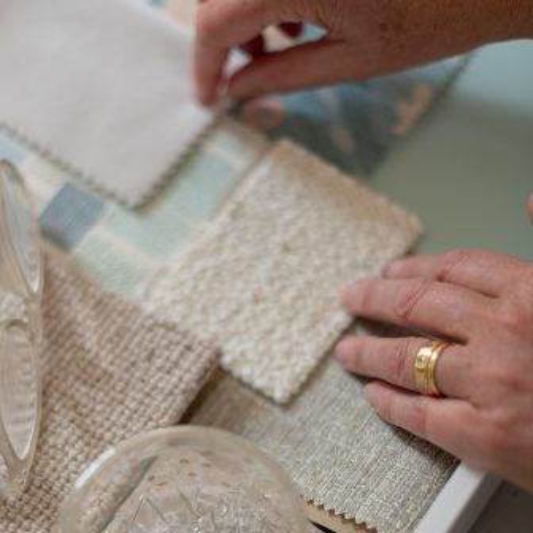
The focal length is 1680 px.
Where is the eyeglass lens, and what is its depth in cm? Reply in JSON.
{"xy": [16, 387], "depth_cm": 61.2}
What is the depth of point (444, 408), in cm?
58.4
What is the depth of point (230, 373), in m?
0.639
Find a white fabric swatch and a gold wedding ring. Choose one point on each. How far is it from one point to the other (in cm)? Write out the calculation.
White fabric swatch: at (281, 268), depth ≈ 65.5 cm
Gold wedding ring: at (429, 367), depth ≈ 58.9 cm
Gap in the image plane ≈ 6.4 cm
Depth gap = 65.5 − 58.9 = 6.6 cm
Distance = √(gap in the image plane² + depth gap²) = √(6.4² + 6.6²) = 9.2 cm
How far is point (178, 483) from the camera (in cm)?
59.7
